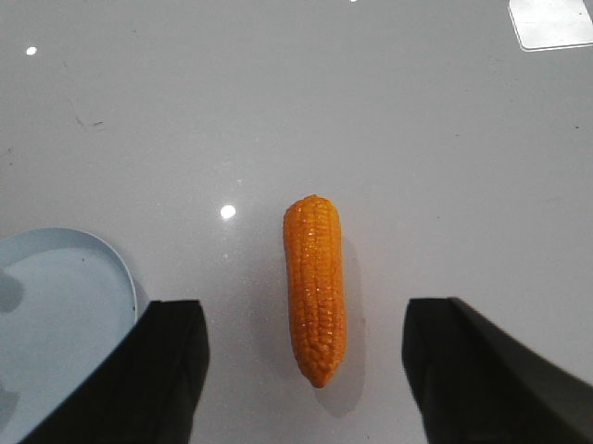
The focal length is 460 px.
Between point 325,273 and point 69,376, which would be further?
point 69,376

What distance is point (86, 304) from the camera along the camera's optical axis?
37.1cm

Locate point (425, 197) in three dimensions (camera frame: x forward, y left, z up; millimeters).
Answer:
(381, -110, 12)

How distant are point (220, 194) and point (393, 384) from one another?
0.211 m

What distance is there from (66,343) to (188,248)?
0.116m

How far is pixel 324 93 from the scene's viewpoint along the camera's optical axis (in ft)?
1.475

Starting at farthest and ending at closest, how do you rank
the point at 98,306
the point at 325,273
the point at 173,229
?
the point at 173,229, the point at 98,306, the point at 325,273

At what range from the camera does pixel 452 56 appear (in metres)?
0.451

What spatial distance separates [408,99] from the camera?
0.433 m

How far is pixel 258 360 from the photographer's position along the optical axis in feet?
1.100

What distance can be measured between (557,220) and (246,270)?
9.69 inches

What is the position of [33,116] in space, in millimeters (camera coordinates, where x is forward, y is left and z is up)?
(484, 273, 100)

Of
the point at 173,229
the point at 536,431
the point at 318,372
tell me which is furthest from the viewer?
the point at 173,229

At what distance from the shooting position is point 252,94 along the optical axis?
1.512ft

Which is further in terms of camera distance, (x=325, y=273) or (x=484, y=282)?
(x=484, y=282)

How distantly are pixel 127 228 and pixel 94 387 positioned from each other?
13.39 inches

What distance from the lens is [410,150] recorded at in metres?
0.405

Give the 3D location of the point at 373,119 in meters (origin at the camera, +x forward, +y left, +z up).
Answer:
(0.426, -0.075, 0.086)

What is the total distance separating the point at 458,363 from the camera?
0.293 feet

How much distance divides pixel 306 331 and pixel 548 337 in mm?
169

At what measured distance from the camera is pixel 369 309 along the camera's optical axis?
1.124 ft

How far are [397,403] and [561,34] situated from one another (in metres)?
0.382

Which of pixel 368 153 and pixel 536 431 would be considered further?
pixel 368 153
